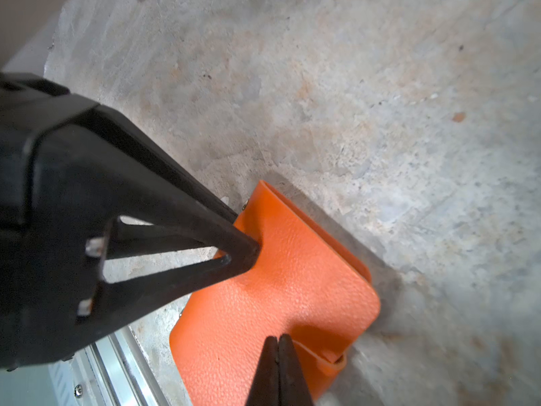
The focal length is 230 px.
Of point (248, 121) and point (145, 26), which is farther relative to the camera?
point (145, 26)

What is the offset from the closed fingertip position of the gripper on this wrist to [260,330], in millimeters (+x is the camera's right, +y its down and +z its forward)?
(-5, -2, 11)

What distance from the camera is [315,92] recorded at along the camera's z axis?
11.9 centimetres

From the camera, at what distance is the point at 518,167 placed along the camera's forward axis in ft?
0.250

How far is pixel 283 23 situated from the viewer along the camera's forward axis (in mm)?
135

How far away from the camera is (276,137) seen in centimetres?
12.9

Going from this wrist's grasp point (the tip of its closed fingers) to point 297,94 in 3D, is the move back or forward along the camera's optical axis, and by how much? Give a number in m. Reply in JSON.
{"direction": "forward", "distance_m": 0.034}

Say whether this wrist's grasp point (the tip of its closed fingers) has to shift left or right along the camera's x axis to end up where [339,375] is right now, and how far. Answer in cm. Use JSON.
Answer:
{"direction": "right", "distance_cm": 3.0}

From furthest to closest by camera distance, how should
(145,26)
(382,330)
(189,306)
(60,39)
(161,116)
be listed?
(60,39)
(145,26)
(161,116)
(189,306)
(382,330)

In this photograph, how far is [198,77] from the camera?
170 millimetres

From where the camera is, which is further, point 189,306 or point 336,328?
point 189,306

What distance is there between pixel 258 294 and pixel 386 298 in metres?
0.055

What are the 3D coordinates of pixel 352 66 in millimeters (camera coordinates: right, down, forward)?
(39, -60, 111)

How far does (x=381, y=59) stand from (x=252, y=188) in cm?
8.5

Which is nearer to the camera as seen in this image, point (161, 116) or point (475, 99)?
point (475, 99)

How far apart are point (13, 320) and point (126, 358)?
155mm

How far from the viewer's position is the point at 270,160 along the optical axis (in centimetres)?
12.9

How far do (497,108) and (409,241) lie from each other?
53 mm

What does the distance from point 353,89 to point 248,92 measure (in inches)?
2.50

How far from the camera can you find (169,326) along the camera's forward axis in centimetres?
15.6

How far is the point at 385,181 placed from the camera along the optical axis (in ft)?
0.317

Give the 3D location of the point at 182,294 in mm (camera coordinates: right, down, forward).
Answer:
(-35, 35, 91)

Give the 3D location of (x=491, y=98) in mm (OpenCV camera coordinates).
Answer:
(79, -34, 83)

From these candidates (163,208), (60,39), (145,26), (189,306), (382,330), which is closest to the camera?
(163,208)

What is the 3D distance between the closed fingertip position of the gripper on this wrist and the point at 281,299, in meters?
0.019

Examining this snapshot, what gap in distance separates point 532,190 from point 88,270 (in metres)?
0.137

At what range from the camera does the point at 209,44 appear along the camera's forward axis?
167 millimetres
